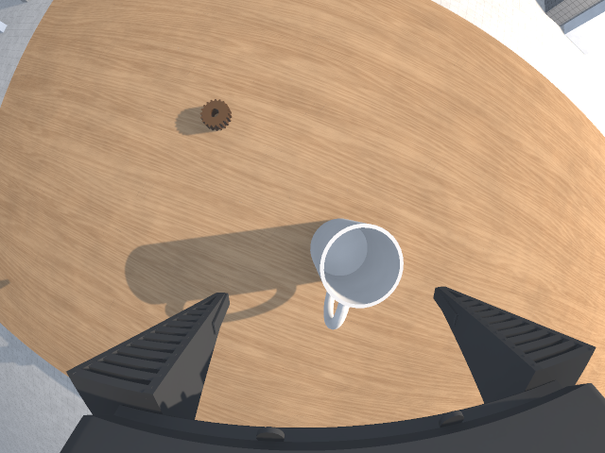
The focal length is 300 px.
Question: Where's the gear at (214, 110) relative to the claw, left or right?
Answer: Left

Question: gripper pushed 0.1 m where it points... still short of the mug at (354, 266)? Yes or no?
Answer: Yes

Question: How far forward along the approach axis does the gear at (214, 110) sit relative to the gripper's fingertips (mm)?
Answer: 227 mm

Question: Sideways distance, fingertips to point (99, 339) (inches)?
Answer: Left: 11.6 in

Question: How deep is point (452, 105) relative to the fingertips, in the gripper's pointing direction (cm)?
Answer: 26.0 cm

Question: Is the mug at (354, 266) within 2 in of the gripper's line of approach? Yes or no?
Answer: No

